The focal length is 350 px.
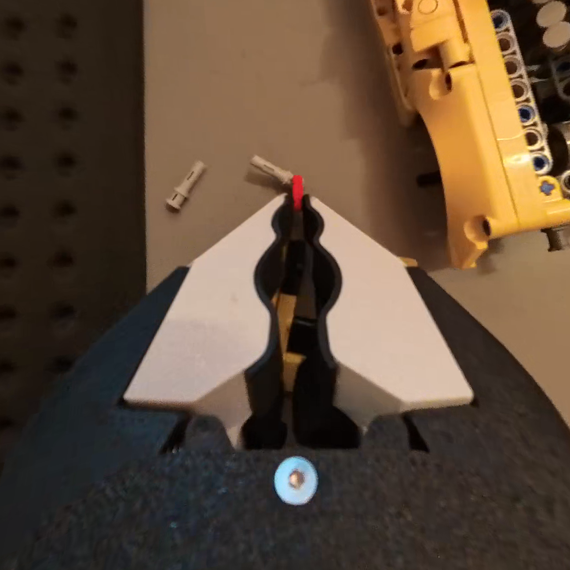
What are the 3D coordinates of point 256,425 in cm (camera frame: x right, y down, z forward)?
(-1.1, 5.7, 16.0)

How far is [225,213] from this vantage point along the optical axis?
163 mm

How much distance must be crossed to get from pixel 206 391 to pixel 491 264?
12.9cm

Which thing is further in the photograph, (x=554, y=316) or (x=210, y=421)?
(x=554, y=316)

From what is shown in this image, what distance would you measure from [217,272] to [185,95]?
4.57 inches

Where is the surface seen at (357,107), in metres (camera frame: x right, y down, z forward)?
(0.033, -0.082, 0.150)

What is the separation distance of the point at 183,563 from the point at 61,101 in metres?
0.177

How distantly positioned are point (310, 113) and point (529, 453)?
0.145 m

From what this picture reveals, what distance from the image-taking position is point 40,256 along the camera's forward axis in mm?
155

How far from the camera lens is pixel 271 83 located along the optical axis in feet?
0.512

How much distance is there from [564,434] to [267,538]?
0.164 feet

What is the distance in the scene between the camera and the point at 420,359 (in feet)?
0.237

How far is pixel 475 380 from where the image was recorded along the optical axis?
68mm

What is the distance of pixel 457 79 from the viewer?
0.327ft

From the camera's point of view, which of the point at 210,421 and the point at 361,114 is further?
the point at 361,114

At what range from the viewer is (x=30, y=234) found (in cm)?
15.4

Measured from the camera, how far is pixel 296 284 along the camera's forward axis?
15.3 centimetres

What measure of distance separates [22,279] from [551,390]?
8.69 inches

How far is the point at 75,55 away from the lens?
151 millimetres

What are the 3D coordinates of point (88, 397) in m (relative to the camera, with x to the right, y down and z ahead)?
(-0.035, 0.019, 0.070)
